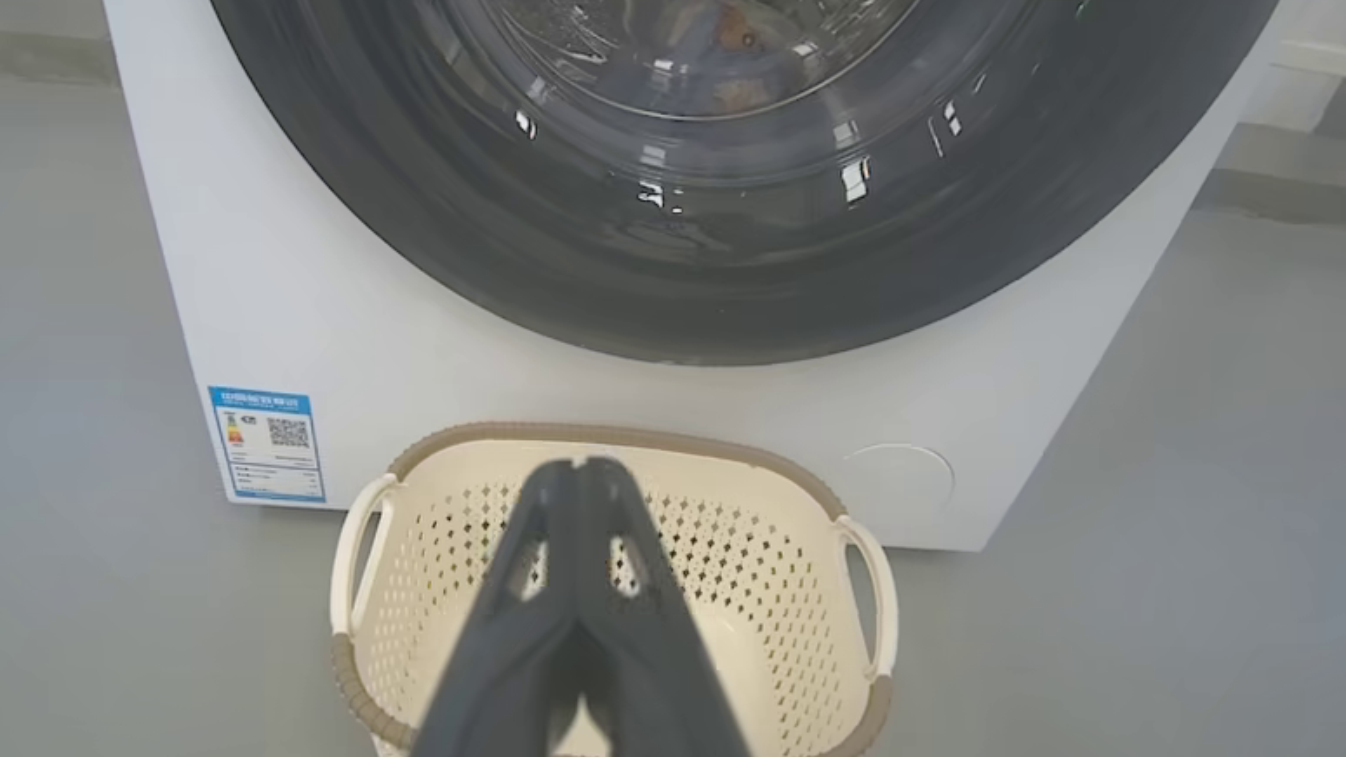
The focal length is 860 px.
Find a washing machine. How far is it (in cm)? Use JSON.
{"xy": [686, 42], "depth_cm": 44.1}
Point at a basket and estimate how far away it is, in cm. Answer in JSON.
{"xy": [755, 529], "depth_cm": 52.6}
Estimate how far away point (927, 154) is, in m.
0.418
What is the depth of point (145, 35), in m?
0.415
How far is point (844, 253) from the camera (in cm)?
41.7
